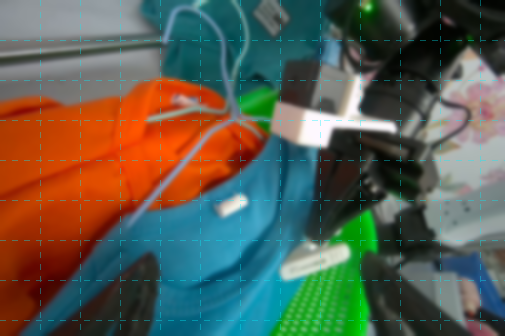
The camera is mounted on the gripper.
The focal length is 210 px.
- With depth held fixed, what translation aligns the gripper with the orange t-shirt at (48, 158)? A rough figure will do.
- left 9 cm and up 4 cm
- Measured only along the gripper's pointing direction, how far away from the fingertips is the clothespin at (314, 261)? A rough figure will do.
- 5 cm
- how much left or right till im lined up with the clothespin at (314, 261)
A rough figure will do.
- right 4 cm
